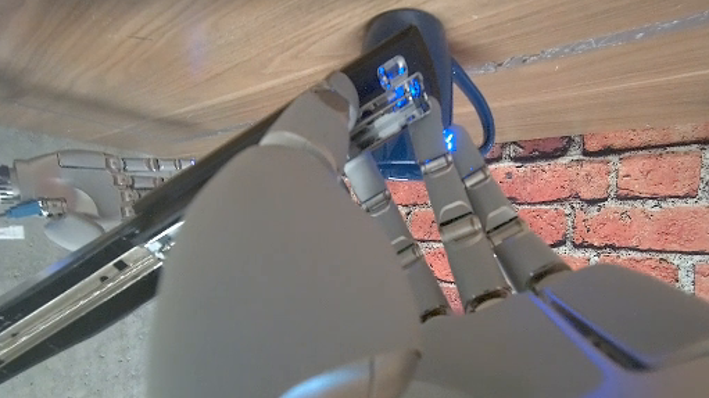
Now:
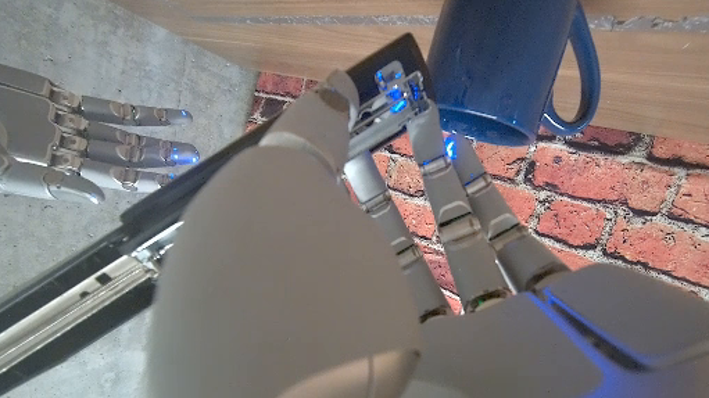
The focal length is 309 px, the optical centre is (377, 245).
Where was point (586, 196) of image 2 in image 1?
[542, 199]
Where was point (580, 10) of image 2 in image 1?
[457, 66]
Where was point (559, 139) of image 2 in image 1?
[505, 158]
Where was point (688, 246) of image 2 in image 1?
[643, 219]
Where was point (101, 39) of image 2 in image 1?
hidden
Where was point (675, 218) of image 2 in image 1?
[623, 198]
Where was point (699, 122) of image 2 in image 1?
[609, 115]
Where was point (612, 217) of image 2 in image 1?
[570, 211]
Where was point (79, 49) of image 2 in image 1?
hidden
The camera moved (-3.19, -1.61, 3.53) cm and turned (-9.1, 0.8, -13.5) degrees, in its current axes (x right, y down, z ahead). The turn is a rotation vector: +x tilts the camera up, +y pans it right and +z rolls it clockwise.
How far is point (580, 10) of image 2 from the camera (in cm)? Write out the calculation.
Same point in image 1: (457, 66)
Lens distortion: small, but non-square pixels can throw off triangulation
Estimated depth ≈ 19.5 cm
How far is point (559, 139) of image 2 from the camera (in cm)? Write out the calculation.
Same point in image 1: (505, 158)
Lens distortion: small, but non-square pixels can throw off triangulation
Estimated depth ≈ 48.4 cm
